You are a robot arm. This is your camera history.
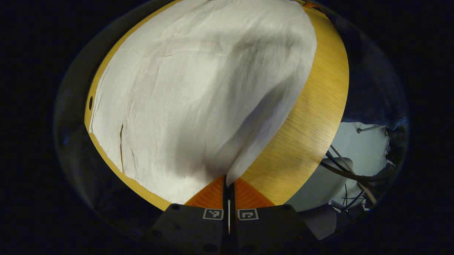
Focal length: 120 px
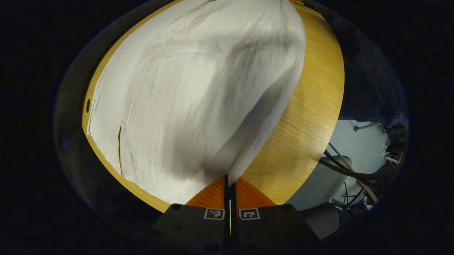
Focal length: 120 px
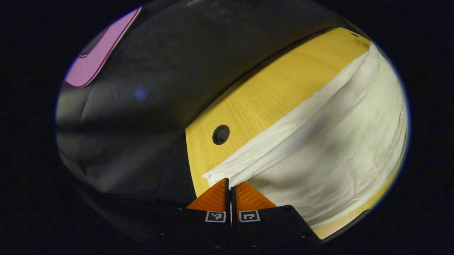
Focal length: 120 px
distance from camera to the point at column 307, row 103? About 0.161 m.
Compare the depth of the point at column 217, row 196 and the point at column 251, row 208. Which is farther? The point at column 217, row 196.
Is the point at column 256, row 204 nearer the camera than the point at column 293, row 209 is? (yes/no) No.
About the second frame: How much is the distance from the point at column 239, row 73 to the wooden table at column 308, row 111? About 0.102 m.
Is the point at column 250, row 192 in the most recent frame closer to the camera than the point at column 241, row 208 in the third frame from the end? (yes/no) No.
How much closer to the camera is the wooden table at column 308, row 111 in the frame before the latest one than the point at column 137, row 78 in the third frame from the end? 0.020 m.
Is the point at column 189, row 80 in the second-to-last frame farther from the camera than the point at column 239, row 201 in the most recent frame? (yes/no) Yes.
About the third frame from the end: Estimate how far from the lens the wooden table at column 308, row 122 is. About 0.121 m.
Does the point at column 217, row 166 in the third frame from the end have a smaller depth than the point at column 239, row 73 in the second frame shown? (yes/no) No.
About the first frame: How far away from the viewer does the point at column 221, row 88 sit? About 0.130 m.
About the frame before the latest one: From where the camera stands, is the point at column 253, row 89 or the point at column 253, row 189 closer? The point at column 253, row 189.
